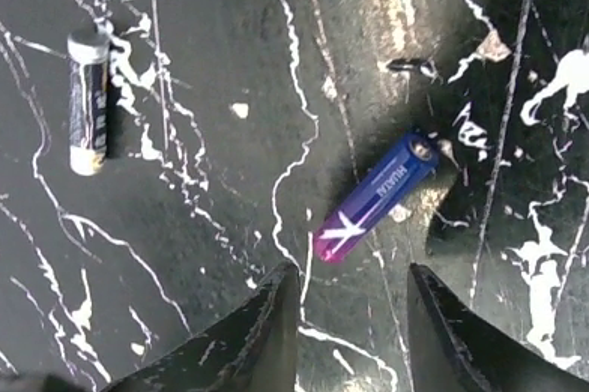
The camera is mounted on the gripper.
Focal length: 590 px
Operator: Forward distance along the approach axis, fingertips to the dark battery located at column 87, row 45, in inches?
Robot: Approximately 1.8 in.
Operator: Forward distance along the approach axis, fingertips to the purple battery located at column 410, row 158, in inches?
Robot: Approximately 0.5 in.
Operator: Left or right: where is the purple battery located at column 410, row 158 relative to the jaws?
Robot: I'm going with right.
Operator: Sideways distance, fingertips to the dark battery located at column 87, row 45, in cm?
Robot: My estimate is 6.8 cm left.
